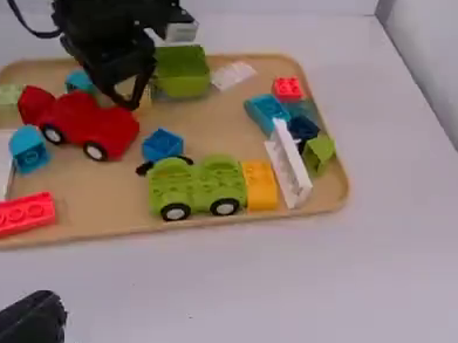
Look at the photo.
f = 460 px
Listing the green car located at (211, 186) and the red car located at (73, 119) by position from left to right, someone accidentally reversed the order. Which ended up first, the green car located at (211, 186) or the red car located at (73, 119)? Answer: The green car.
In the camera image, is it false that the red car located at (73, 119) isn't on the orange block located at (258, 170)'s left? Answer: Yes.
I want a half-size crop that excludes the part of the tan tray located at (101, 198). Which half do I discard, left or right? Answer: Left.
